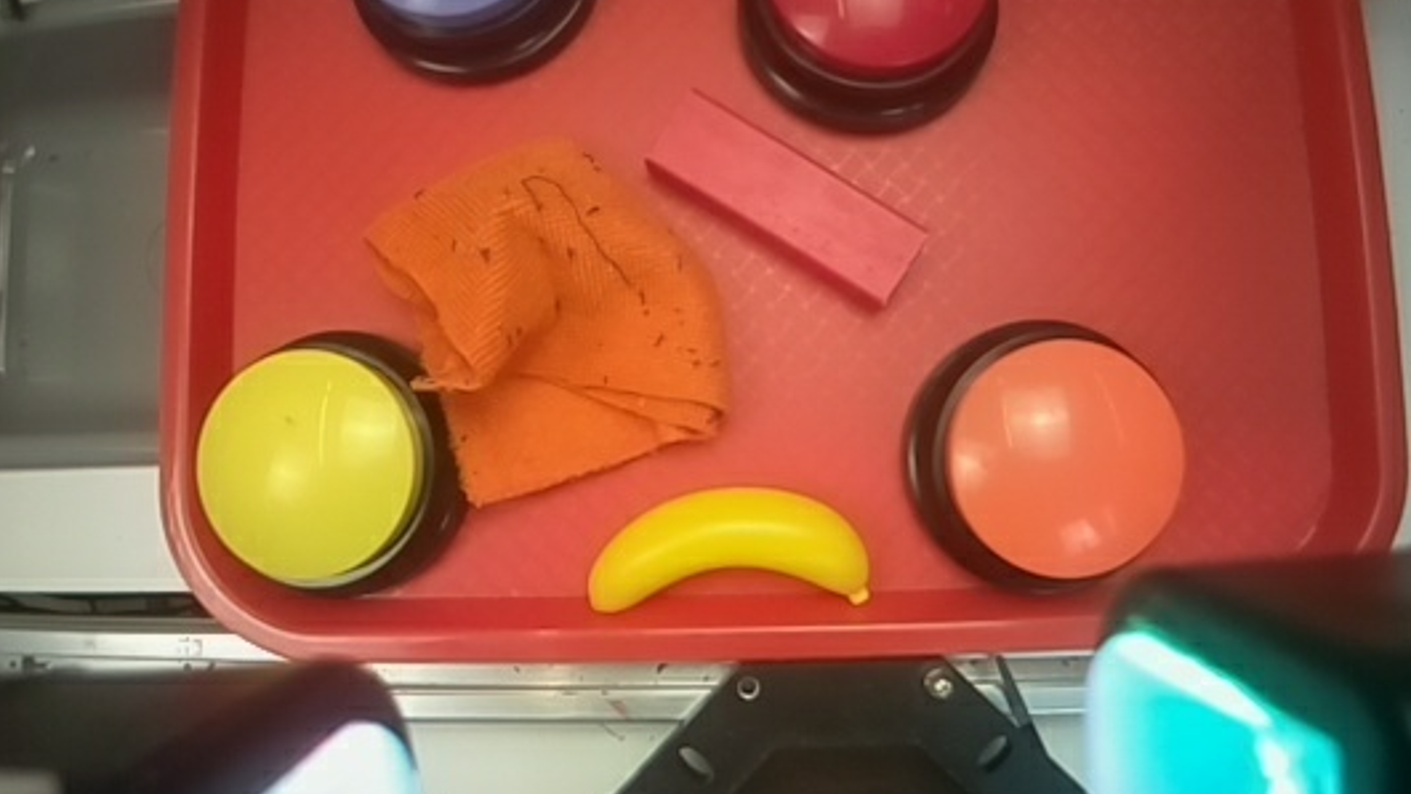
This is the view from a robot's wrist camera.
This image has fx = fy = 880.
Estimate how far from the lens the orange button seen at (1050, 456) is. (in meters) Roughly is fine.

0.27 m

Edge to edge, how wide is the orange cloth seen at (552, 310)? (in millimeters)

91 mm

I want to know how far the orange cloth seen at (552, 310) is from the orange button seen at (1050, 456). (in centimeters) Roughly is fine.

16 cm

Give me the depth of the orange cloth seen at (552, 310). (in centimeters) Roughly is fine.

27 cm

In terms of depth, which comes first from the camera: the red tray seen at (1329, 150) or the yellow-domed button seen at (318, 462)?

The yellow-domed button

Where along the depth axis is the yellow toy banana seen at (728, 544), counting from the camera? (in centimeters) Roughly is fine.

28 cm

